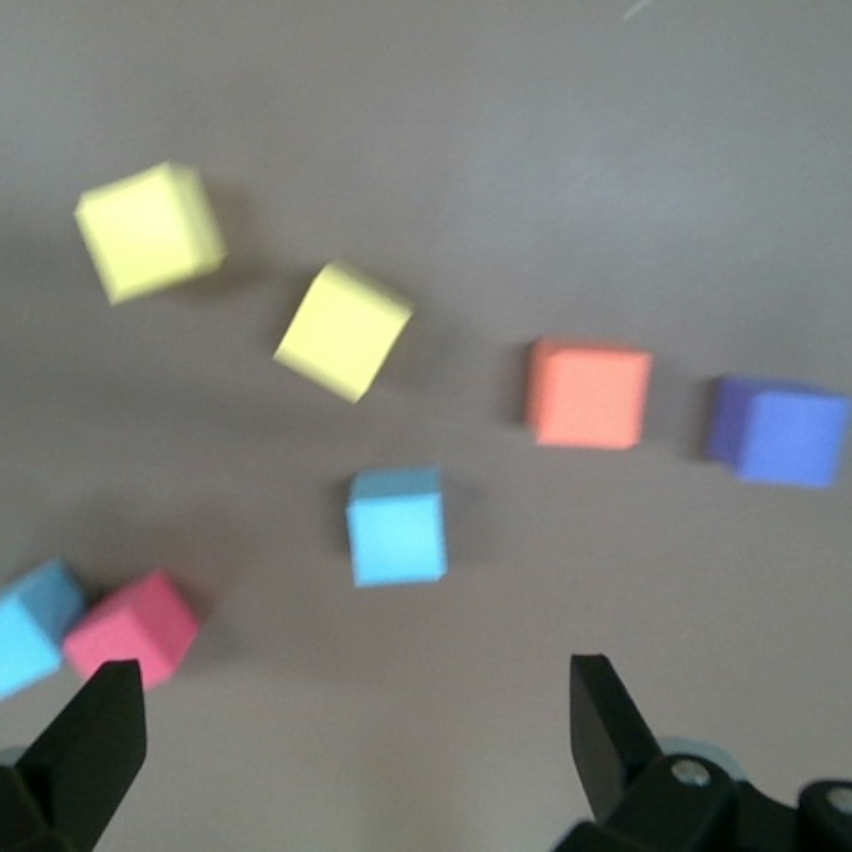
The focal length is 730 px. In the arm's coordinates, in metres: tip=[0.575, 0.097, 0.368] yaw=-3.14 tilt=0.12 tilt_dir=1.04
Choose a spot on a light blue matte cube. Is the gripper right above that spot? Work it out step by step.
Light blue matte cube: pixel (394, 510)
Spot straight below the gripper: (417, 374)
Gap right in the picture ≈ -0.014 m
Gap up in the picture ≈ -0.082 m
Picture right, in the arm's axes = (cos(yaw), sin(yaw)) = (cos(-3.14), sin(-3.14)) = (-1.000, -0.002)
Picture up, in the arm's axes = (-sin(yaw), cos(yaw)) = (0.002, -1.000)
Move = gap right × picture right + gap up × picture up = -0.014 × (-1.000, -0.002) + (-0.082) × (0.002, -1.000) = (0.014, 0.082) m
New position = tip + move = (0.575, 0.097) + (0.014, 0.082) = (0.589, 0.179) m
Length of the move = √(0.014² + 0.082²) = 0.083 m
Lined up (within 0.02 m)? 0.083 ≥ 0.02, so no
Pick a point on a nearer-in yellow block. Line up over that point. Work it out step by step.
Nearer-in yellow block: pixel (148, 225)
Spot straight below the gripper: (417, 374)
Gap right in the picture ≈ -0.164 m
Gap up in the picture ≈ 0.106 m
Picture right, in the arm's axes = (cos(yaw), sin(yaw)) = (cos(-3.14), sin(-3.14)) = (-1.000, -0.002)
Picture up, in the arm's axes = (-sin(yaw), cos(yaw)) = (0.002, -1.000)
Move = gap right × picture right + gap up × picture up = -0.164 × (-1.000, -0.002) + 0.106 × (0.002, -1.000) = (0.164, -0.106) m
New position = tip + move = (0.575, 0.097) + (0.164, -0.106) = (0.739, -0.009) m
Length of the move = √(0.164² + (-0.106)²) = 0.195 m
Lined up before moving (within 0.02 m)? 0.195 ≥ 0.02, so no
